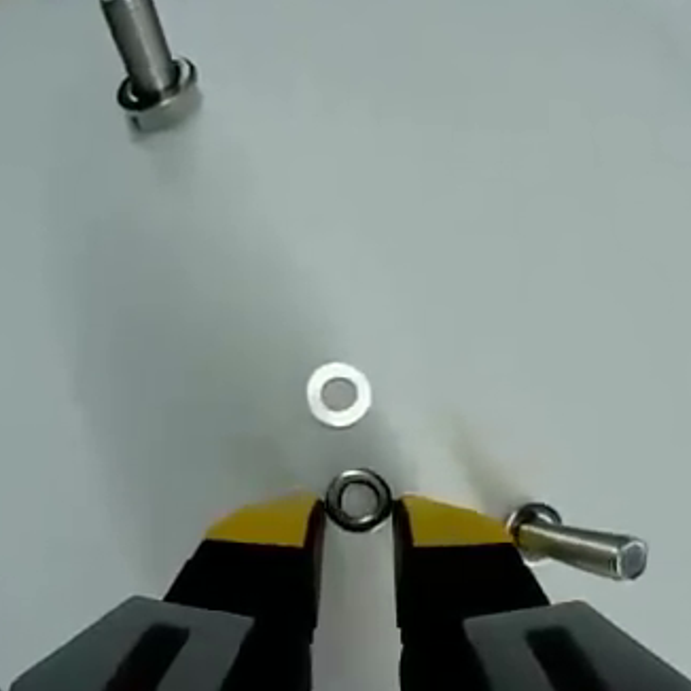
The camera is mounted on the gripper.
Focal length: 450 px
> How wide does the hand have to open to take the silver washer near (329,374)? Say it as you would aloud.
two centimetres
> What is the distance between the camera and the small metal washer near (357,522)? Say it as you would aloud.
twelve centimetres
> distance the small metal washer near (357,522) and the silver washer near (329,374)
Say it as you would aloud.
five centimetres
